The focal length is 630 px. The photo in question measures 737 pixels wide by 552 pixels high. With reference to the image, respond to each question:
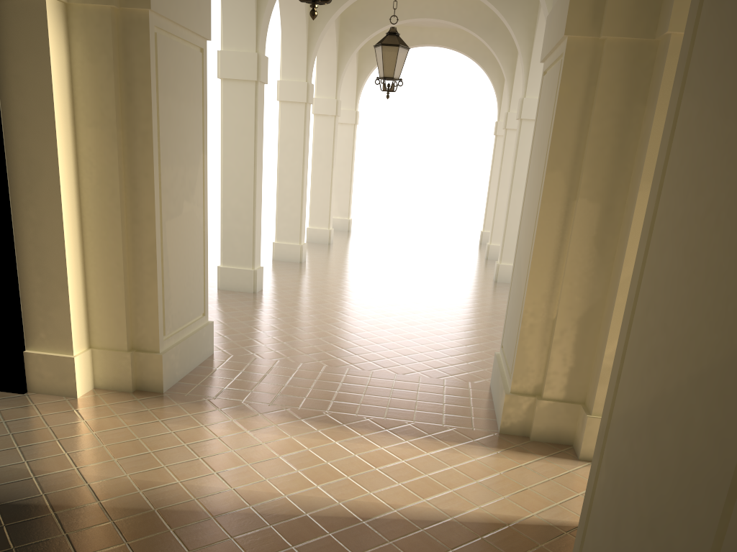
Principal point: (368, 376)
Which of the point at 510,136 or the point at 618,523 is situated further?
the point at 510,136

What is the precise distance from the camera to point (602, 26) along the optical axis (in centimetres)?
506

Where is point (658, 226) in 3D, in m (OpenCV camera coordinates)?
(1.14, -0.59, 2.48)

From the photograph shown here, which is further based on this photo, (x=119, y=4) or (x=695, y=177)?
(x=119, y=4)

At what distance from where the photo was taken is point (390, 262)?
53.5 feet

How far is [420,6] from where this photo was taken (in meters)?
16.6

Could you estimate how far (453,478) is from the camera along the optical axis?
532 centimetres

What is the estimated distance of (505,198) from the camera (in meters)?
17.8

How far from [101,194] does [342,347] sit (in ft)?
12.3

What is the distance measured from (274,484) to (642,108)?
4301mm

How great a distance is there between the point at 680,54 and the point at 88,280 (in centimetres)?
554

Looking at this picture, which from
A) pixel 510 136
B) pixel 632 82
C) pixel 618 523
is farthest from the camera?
pixel 510 136

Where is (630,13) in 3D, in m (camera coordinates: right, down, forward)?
(2.06, -2.87, 4.97)

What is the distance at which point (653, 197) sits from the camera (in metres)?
2.59

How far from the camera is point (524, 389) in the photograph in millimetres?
6187

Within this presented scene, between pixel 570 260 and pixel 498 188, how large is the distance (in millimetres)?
13012

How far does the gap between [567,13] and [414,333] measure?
5.22m

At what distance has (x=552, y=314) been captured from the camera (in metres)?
5.92

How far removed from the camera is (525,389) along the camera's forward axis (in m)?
6.18

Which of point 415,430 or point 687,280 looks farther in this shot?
point 415,430

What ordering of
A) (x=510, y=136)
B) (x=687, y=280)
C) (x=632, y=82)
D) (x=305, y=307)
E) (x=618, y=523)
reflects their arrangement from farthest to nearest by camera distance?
(x=510, y=136) → (x=305, y=307) → (x=632, y=82) → (x=618, y=523) → (x=687, y=280)

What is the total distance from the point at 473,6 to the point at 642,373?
56.0 feet

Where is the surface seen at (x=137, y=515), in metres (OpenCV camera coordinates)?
(-1.63, 0.98, 4.43)
